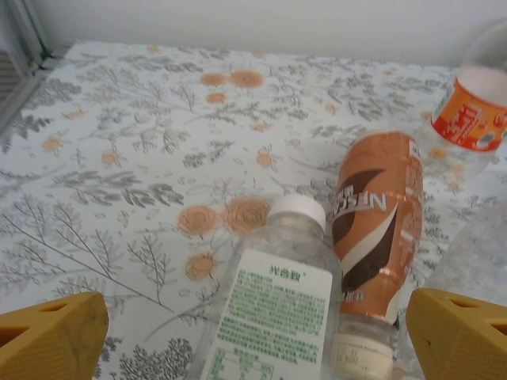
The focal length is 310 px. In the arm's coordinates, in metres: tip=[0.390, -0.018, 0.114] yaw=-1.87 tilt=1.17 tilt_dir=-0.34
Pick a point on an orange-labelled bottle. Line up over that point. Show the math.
Orange-labelled bottle: pixel (474, 119)
Where the gripper would land: (244, 361)
Offset right in the picture ~ 0.170 m
Offset up in the picture ~ 0.158 m
Picture right, in the arm's axes = (cos(yaw), sin(yaw)) = (cos(-1.87), sin(-1.87)) = (-0.295, -0.956)
Picture up, in the arm's axes = (-sin(yaw), cos(yaw)) = (0.956, -0.295)
Move = offset right * picture right + offset up * picture up = 0.170 * (-0.295, -0.956) + 0.158 * (0.956, -0.295) = (0.101, -0.209) m
Goal = tip + move = (0.390, -0.018) + (0.101, -0.209) = (0.491, -0.227) m
Distance to move = sqrt(0.101**2 + (-0.209)**2) = 0.232 m
Lined up to begin with (within 0.02 m)? 0.232 >= 0.02, so no
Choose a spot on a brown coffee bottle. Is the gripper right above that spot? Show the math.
Brown coffee bottle: pixel (378, 212)
Where the gripper would land: (244, 361)
Offset right in the picture ~ 0.080 m
Offset up in the picture ~ 0.080 m
Picture right, in the arm's axes = (cos(yaw), sin(yaw)) = (cos(-1.87), sin(-1.87)) = (-0.295, -0.956)
Picture up, in the arm's axes = (-sin(yaw), cos(yaw)) = (0.956, -0.295)
Move = offset right * picture right + offset up * picture up = 0.080 * (-0.295, -0.956) + 0.080 * (0.956, -0.295) = (0.053, -0.100) m
Goal = tip + move = (0.390, -0.018) + (0.053, -0.100) = (0.443, -0.118) m
Distance to move = sqrt(0.053**2 + (-0.100)**2) = 0.113 m
Lined up (within 0.02 m)? 0.113 >= 0.02, so no
